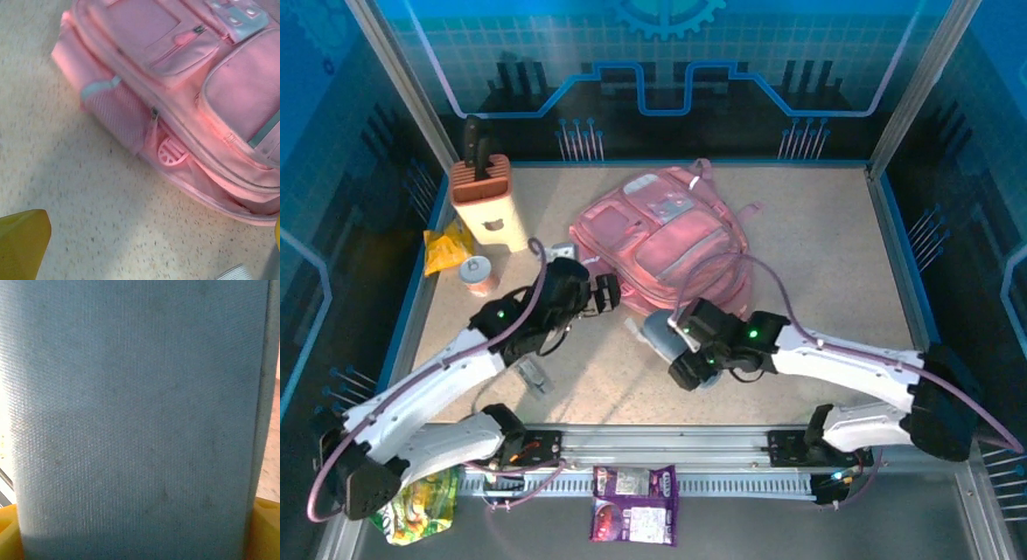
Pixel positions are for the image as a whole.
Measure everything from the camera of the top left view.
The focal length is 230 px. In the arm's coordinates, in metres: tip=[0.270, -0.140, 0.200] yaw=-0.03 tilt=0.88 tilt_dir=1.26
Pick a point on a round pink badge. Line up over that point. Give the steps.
Round pink badge: pixel (173, 153)
Where the gripper would land: (110, 224)
Offset right in the image ≈ 0.062 m
Offset up in the image ≈ 0.079 m
Image right, in the arm's axes = (cos(yaw), sin(yaw)) = (cos(-0.03), sin(-0.03)) = (1.000, -0.030)
Image up, in the arm's axes = (-sin(yaw), cos(yaw)) = (0.030, 1.000)
Move = offset right · image right + offset up · image up = 0.062 · (1.000, -0.030) + 0.079 · (0.030, 1.000) = (0.064, 0.077) m
Goal = tip + move = (0.270, -0.140) + (0.064, 0.077) = (0.334, -0.063) m
Length of the move = √(0.064² + 0.077²) = 0.100 m
Lined up already (within 0.02 m)? 0.100 ≥ 0.02, so no
